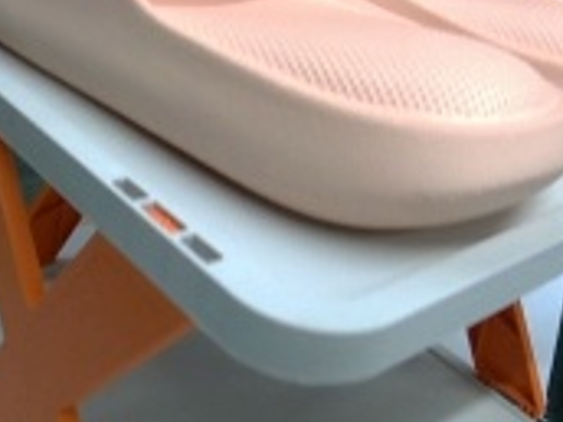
Is the distance from the camera to the spot at pixel (184, 188) smaller than the distance from the camera to the spot at pixel (260, 318)?
=> No
What is the distance between the camera and the slippers near (289, 53) in mm?
=> 165 millimetres
Which lies at the greater depth: the spot at pixel (332, 368) or the spot at pixel (112, 70)?
=> The spot at pixel (112, 70)
How far back from the lens is the spot at pixel (270, 11) in mm?
=> 201 millimetres
